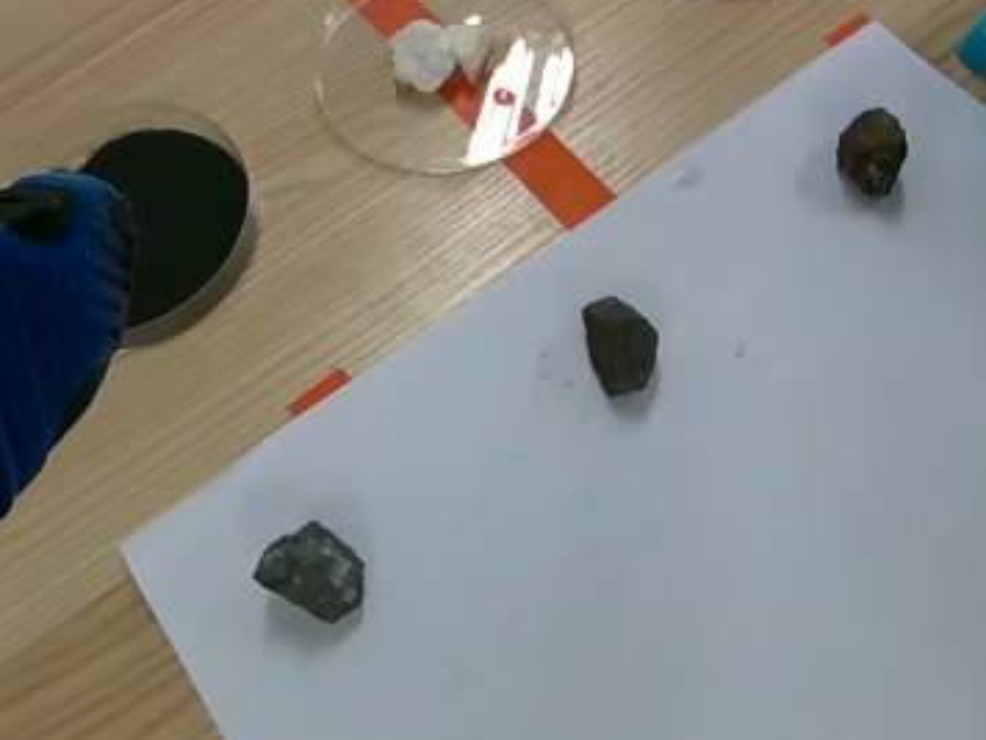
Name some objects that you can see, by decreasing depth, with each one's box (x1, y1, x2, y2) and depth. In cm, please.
- white cotton ball: [446, 25, 496, 83], 36.9 cm
- white cotton ball: [391, 19, 457, 94], 36.7 cm
- dark rock: [836, 108, 908, 197], 32.5 cm
- dark rock: [582, 297, 659, 396], 30.1 cm
- dark rock: [255, 521, 366, 624], 27.5 cm

